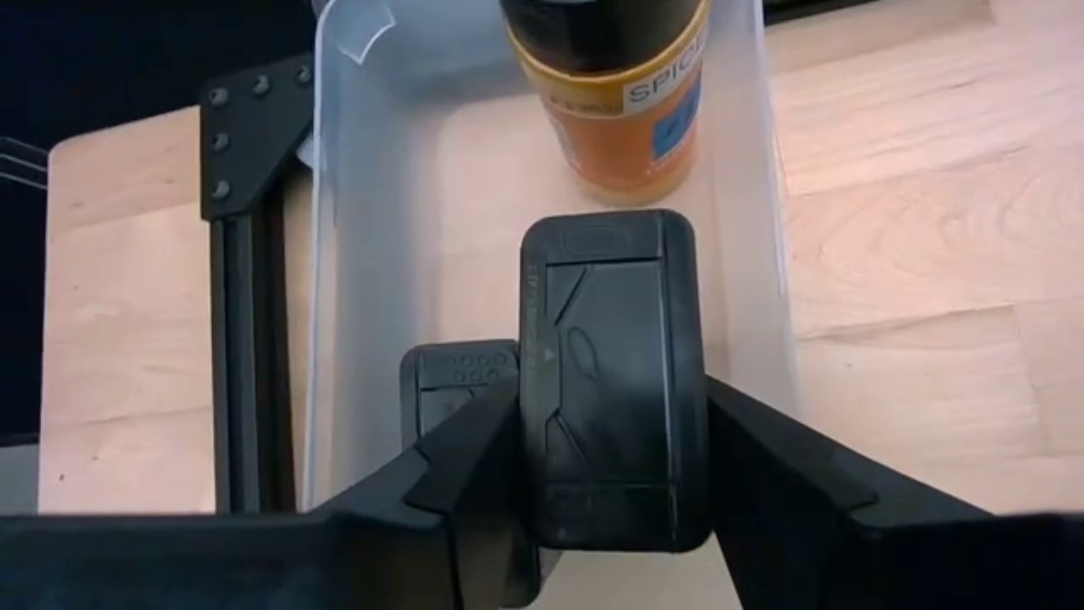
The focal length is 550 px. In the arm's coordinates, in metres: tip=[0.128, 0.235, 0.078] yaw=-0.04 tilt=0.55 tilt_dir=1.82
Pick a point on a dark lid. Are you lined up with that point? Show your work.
Dark lid: at (588, 36)
Going straight down, the gripper lands at: (597, 406)
Gap right in the picture: about 0.001 m
Gap up in the picture: about 0.071 m
Picture right, in the arm's axes = (cos(yaw), sin(yaw)) = (cos(-0.04), sin(-0.04)) = (0.999, -0.040)
Picture up, in the arm's axes = (-sin(yaw), cos(yaw)) = (0.040, 0.999)
Move = gap right * picture right + gap up * picture up = 0.001 * (0.999, -0.040) + 0.071 * (0.040, 0.999) = (0.004, 0.071) m
Goal = tip + move = (0.128, 0.235) + (0.004, 0.071) = (0.132, 0.306) m
Length of the move = sqrt(0.004^2 + 0.071^2) = 0.071 m
Lined up (within 0.02 m)? 0.071 >= 0.02, so no
